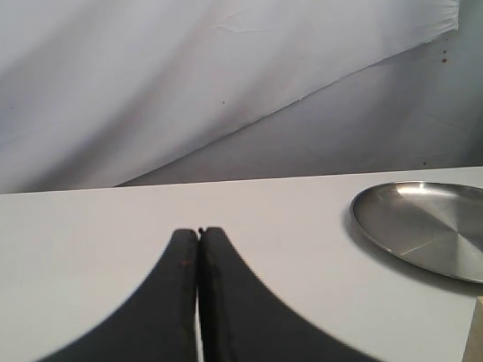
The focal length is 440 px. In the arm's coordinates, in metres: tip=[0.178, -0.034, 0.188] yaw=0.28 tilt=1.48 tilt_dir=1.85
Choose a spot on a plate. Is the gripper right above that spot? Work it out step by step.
Plate: at (427, 224)
Where the gripper would land: below the picture
Gap right in the picture ~ 0.230 m
Gap up in the picture ~ 0.280 m
Picture right, in the arm's axes = (cos(yaw), sin(yaw)) = (cos(0.28), sin(0.28)) = (0.961, 0.276)
Picture up, in the arm's axes = (-sin(yaw), cos(yaw)) = (-0.276, 0.961)
Move = gap right * picture right + gap up * picture up = 0.230 * (0.961, 0.276) + 0.280 * (-0.276, 0.961) = (0.144, 0.333) m
Goal = tip + move = (0.178, -0.034) + (0.144, 0.333) = (0.322, 0.299) m
Distance to move = sqrt(0.144**2 + 0.333**2) = 0.363 m
Lined up (within 0.02 m)? 0.363 >= 0.02, so no
